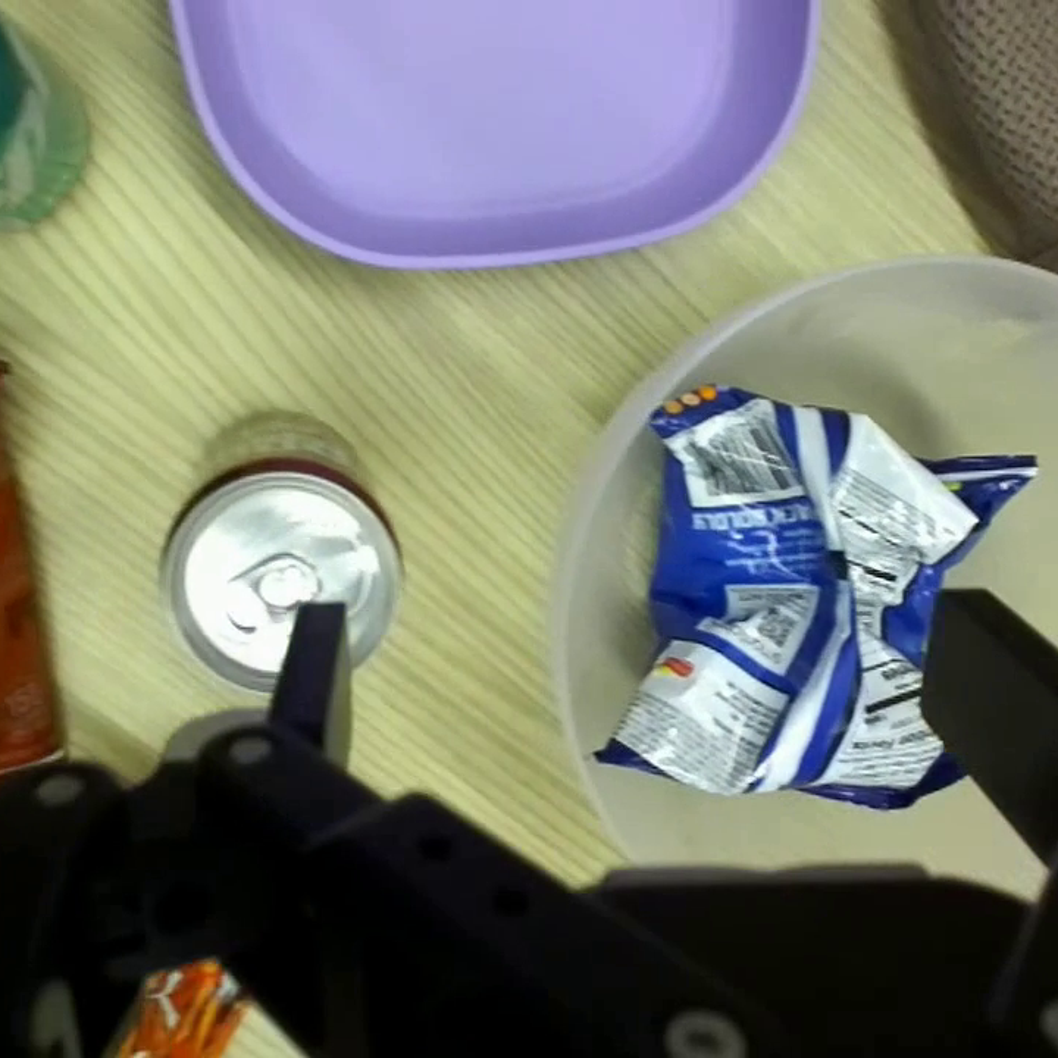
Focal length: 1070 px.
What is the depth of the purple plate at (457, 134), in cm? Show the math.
True span ≈ 16.8 cm
Edge pixels: (209, 134), (786, 134)
Span in pixels = 786 - 209 = 577 px
Distance from the camera = focal length × true span / span in pixels = 1070 × 16.8 / 577 = 31.2 cm
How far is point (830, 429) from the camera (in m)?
0.318
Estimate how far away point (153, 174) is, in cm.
32.2
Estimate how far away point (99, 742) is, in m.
0.357
